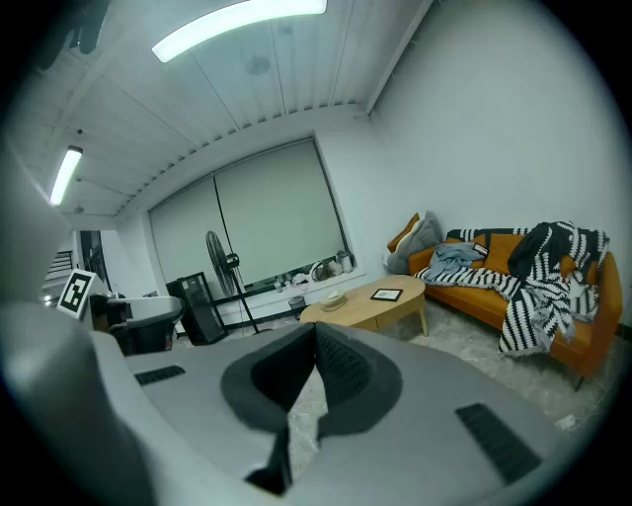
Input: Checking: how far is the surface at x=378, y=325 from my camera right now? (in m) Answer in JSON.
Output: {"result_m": 0.865}
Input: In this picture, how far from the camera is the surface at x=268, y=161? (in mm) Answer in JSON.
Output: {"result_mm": 2077}
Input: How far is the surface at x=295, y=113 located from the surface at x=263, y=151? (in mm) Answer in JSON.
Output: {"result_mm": 782}
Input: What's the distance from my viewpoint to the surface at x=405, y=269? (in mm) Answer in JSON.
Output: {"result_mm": 1553}
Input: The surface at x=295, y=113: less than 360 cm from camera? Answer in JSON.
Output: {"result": true}
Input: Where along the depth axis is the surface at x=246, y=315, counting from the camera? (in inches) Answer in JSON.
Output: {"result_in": 81.4}
